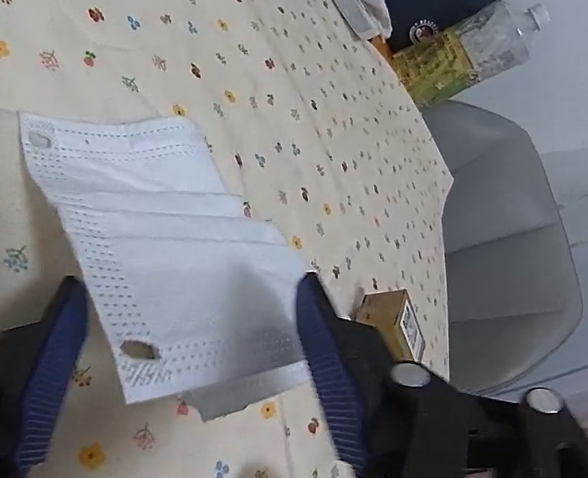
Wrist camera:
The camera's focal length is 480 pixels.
The white face mask at pixel (174, 242) or the surface at (259, 418): which one is farther away from the camera? Answer: The surface at (259, 418)
In this picture, how far from the camera is the surface at (335, 458)? Answer: Around 21.4 centimeters
In this image, is the surface at (481, 245) over 160 centimeters away from the camera? Write 1 for yes and 0 for no. Answer: 0
distance from camera to the surface at (44, 327)? Answer: Around 8.8 centimeters
